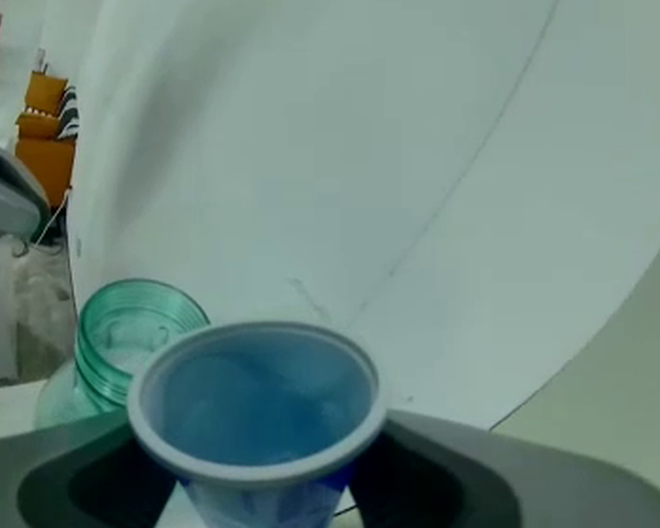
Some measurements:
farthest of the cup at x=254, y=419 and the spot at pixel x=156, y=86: The spot at pixel x=156, y=86.
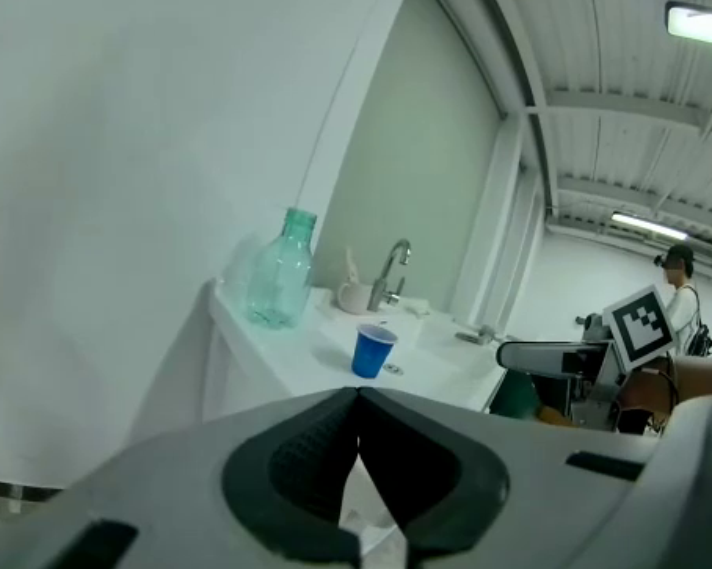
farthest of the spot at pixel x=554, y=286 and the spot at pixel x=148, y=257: The spot at pixel x=554, y=286.
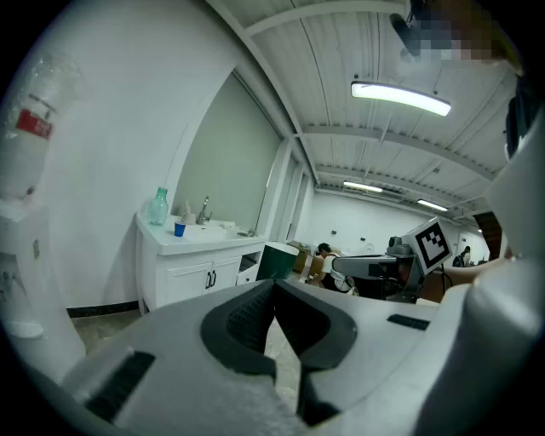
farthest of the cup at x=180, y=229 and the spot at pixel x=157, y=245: The cup at x=180, y=229.
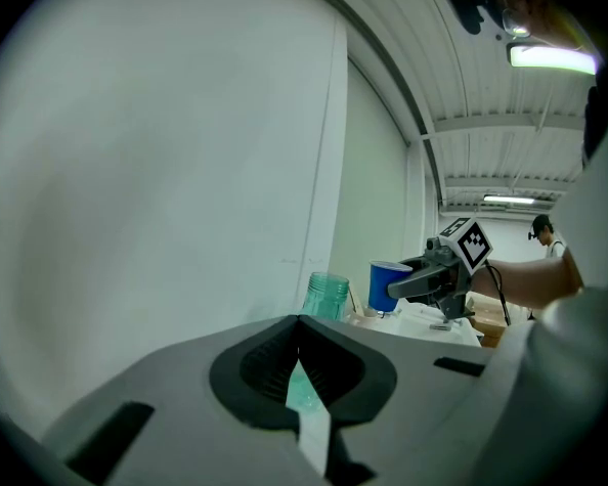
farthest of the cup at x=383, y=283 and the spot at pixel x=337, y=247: The spot at pixel x=337, y=247.
